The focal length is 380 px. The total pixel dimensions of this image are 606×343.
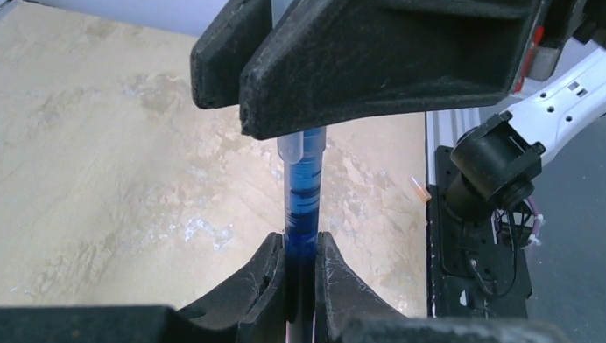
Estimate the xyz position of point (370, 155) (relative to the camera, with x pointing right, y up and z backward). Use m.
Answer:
(0.099, 0.023, -0.543)

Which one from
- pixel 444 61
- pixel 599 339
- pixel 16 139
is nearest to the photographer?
pixel 444 61

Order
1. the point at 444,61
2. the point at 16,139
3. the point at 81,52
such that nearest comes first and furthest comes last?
the point at 444,61
the point at 16,139
the point at 81,52

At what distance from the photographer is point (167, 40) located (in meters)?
0.647

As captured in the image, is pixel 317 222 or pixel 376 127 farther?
pixel 376 127

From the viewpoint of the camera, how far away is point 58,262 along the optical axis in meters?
0.411

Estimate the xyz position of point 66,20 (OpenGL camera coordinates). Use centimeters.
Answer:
(-39.3, 25.2, -64.9)

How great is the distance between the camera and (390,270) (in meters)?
0.441

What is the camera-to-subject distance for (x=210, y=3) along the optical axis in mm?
641

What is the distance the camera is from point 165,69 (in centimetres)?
60.4

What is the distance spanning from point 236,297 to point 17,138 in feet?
1.804

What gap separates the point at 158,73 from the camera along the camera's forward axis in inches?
23.51

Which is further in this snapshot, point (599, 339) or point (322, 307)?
point (599, 339)

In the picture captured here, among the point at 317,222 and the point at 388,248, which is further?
the point at 388,248

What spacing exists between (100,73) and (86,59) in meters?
0.039

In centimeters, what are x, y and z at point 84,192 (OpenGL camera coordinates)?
(-26.1, -2.6, -46.3)

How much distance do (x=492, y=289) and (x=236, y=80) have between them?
0.446 metres

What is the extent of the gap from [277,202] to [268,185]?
0.090ft

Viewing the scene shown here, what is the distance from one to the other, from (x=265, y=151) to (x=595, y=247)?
0.467m

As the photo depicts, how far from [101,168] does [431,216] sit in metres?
0.426

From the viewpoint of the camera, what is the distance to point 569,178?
0.553 m

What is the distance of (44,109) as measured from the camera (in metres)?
0.532

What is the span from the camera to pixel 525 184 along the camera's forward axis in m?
0.380
